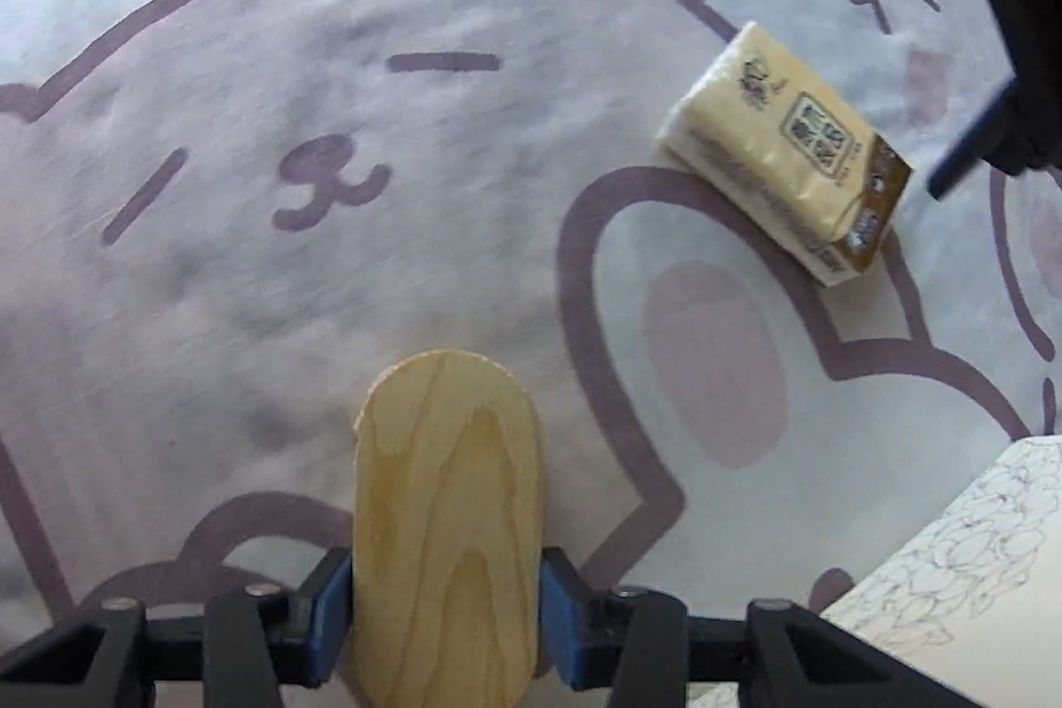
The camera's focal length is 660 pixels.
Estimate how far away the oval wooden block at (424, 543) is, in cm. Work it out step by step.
True size: about 3.8 cm
Endpoints: (352, 542), (542, 545)
Size in the image = sqrt((542 - 352)^2 + (545 - 542)^2) = 190 px
Depth = focal length * true size / size in the image = 660 * 3.8 / 190 = 13.2 cm
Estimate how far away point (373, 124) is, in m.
0.181
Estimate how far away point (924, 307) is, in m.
0.190
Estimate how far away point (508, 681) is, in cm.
12.8
